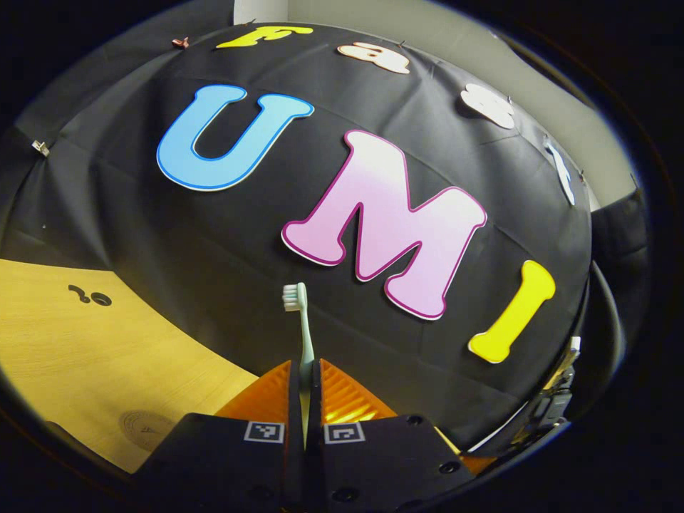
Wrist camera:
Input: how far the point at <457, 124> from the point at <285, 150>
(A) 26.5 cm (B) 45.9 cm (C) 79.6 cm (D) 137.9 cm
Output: (B) 45.9 cm
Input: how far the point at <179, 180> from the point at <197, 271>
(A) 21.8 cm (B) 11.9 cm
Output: (A) 21.8 cm
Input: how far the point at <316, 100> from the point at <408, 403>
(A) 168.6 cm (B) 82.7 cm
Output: (B) 82.7 cm
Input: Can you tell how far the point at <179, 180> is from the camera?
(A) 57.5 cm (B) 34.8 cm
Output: (B) 34.8 cm
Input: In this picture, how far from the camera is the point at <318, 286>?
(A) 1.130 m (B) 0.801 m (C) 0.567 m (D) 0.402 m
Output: (D) 0.402 m
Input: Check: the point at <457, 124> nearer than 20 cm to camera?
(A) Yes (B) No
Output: (B) No
